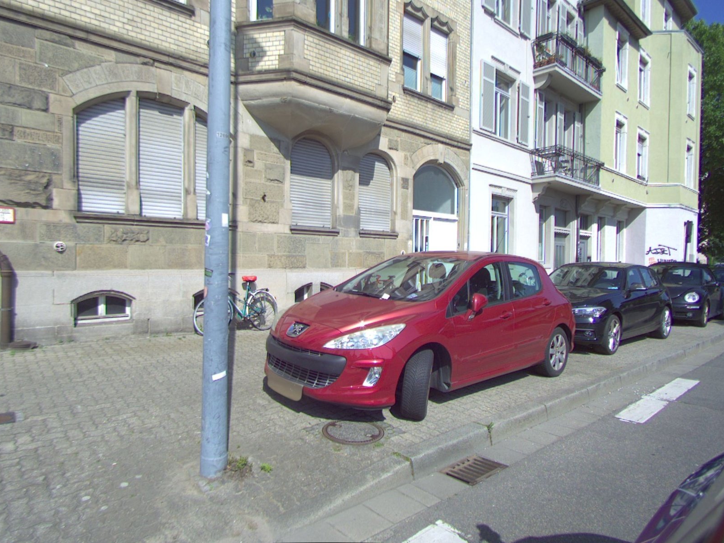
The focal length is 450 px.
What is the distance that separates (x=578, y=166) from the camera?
16071 mm

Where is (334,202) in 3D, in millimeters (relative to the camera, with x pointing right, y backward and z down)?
(-605, -9647, -1426)

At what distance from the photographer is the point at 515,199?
1480cm

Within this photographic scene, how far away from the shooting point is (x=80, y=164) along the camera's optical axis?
20.8 feet

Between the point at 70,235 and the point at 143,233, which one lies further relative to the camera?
the point at 143,233

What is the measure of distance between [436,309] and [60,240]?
5.30 m

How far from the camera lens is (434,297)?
4214 mm

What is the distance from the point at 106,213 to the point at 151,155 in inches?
49.3

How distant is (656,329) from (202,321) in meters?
8.54

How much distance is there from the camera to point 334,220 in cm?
961

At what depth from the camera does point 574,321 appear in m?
7.21

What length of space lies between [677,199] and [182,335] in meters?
23.4

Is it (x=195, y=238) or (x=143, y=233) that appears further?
(x=195, y=238)

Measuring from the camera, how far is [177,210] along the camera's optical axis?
24.1 feet

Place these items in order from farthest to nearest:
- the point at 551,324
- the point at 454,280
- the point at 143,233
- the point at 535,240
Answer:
the point at 535,240, the point at 143,233, the point at 551,324, the point at 454,280

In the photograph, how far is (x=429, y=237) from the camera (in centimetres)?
1195

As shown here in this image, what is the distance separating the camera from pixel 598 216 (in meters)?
19.8

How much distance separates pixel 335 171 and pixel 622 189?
587 inches

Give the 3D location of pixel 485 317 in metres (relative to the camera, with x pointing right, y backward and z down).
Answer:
(1.23, -4.61, 0.44)

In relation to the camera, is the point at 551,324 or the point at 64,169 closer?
the point at 551,324

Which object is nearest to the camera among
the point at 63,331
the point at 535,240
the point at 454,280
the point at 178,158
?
the point at 454,280

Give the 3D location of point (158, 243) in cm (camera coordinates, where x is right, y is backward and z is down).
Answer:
(-327, -698, -44)

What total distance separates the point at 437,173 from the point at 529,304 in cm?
866
